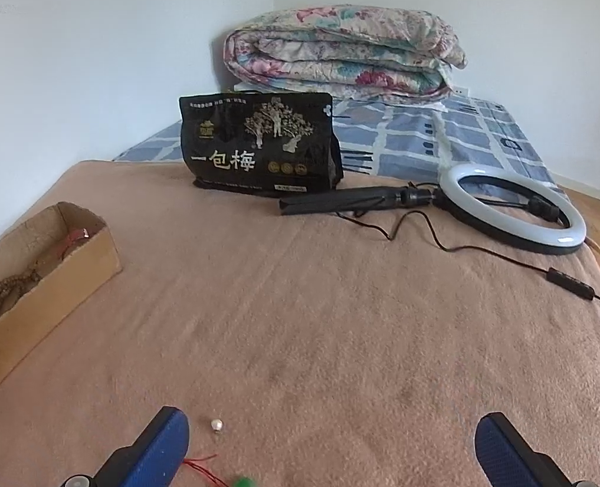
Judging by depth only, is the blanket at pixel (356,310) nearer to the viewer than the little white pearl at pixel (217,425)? No.
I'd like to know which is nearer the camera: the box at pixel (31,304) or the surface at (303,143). The box at pixel (31,304).
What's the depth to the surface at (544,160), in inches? Approx. 54.2 in.
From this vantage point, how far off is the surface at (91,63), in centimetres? Approx. 66.0 cm.
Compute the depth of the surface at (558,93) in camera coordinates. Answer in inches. Approx. 46.8 in.
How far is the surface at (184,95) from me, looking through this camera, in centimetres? Approx. 103.2 cm.
